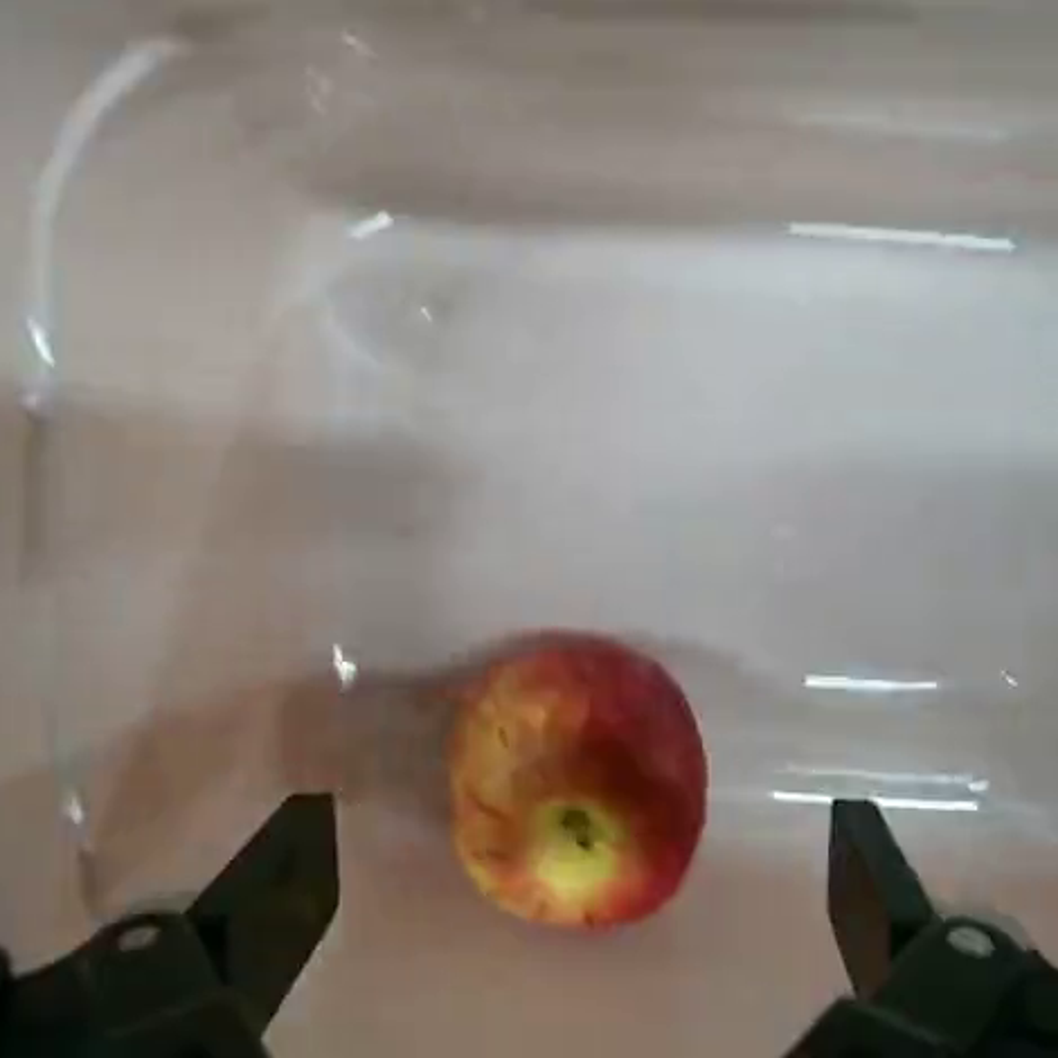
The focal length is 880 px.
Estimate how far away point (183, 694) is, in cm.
26.6
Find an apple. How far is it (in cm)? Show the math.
Position in the image: (577, 752)
Edge pixels: (577, 633), (577, 926)
Size in pixels = 926 - 633 = 293 px
Physical size ≈ 7.3 cm
Depth = focal length * physical size / size in pixels = 880 * 7.3 / 293 = 21.9 cm
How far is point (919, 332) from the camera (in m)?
0.24
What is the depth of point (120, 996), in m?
0.09
